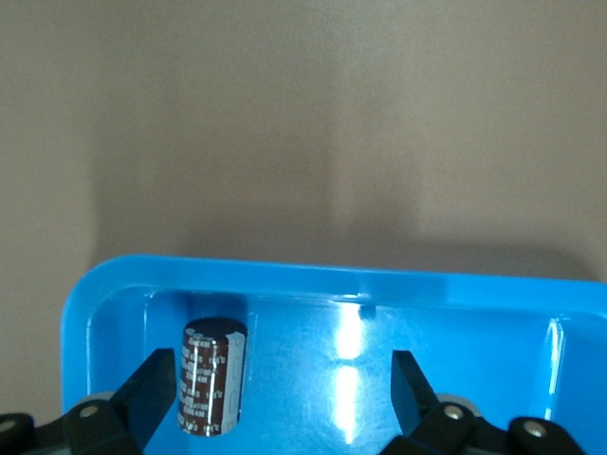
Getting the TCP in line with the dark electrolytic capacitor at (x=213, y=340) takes 30mm left and 14mm up.
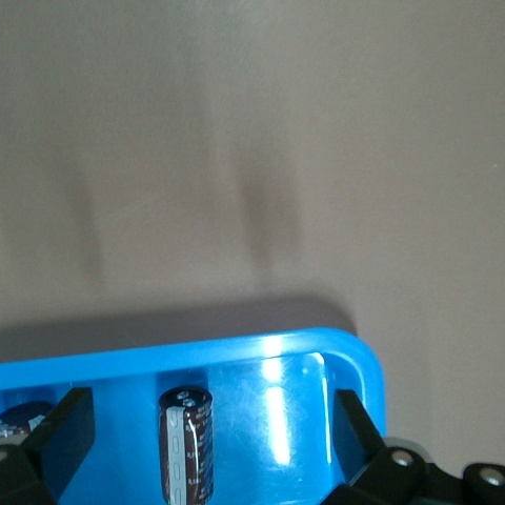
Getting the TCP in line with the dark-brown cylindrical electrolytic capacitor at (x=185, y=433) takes 18mm left and 36mm down.
